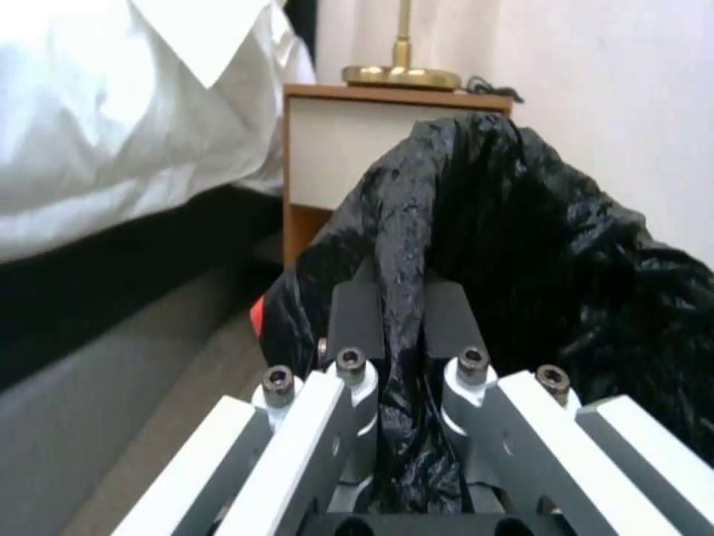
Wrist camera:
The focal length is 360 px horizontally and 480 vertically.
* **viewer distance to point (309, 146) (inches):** 26.1
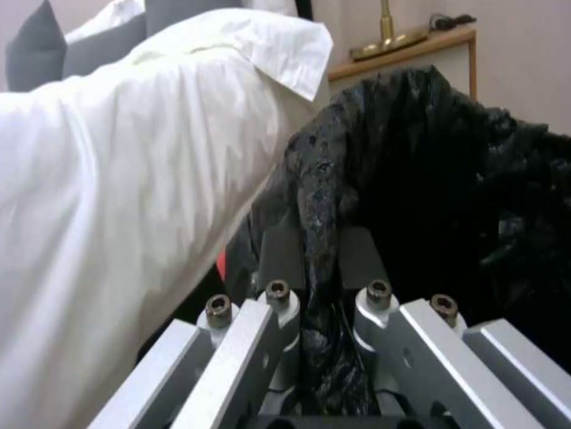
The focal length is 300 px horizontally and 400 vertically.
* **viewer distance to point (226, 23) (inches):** 26.2
